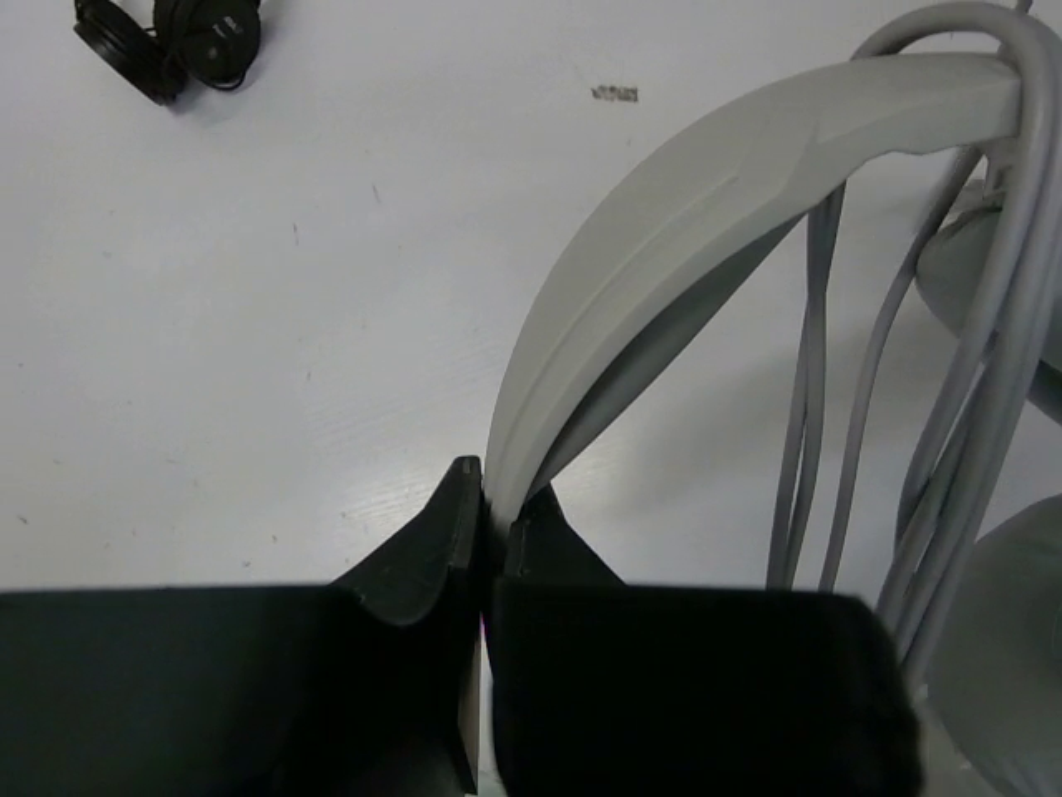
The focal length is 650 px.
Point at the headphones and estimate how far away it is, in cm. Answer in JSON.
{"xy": [208, 40], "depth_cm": 44.7}
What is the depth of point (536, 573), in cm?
8.4
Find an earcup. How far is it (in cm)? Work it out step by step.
Position in the image: (105, 25)
Endpoints: (113, 65), (143, 32)
Size in the image = sqrt((143 - 113)**2 + (65 - 32)**2) = 45 px
Physical size ~ 3.0 cm
Distance from the camera = focal length * physical size / size in the image = 650 * 3.0 / 45 = 43.3 cm
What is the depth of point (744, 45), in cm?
42.0
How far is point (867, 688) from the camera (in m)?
0.03
